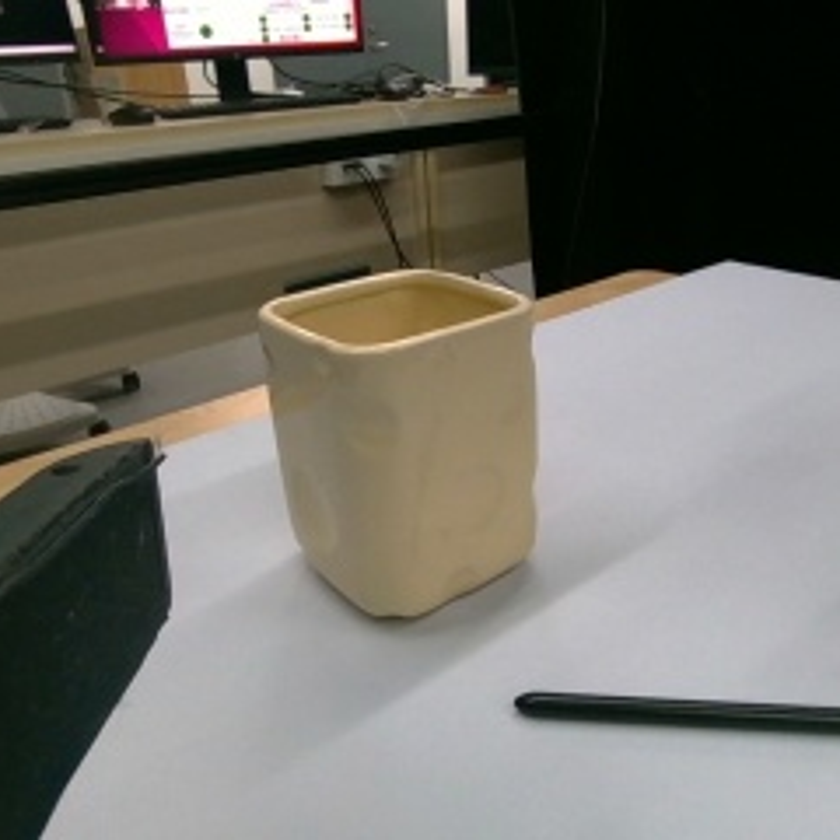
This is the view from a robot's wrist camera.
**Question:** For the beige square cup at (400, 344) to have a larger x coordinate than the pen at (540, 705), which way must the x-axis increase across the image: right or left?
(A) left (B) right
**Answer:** (A) left

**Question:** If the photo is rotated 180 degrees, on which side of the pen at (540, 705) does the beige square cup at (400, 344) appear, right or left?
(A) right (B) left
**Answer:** (A) right

